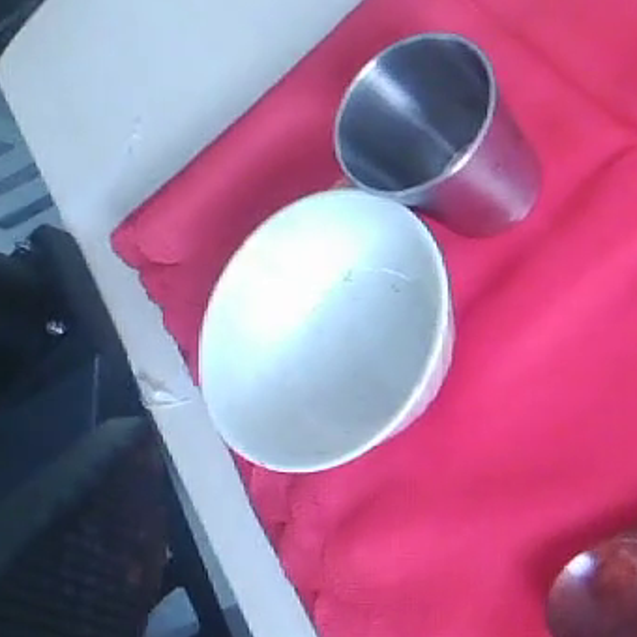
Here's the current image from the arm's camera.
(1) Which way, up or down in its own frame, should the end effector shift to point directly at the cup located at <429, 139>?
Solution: Shift down.
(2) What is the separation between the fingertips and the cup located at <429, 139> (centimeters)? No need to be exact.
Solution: Close to 34 cm.
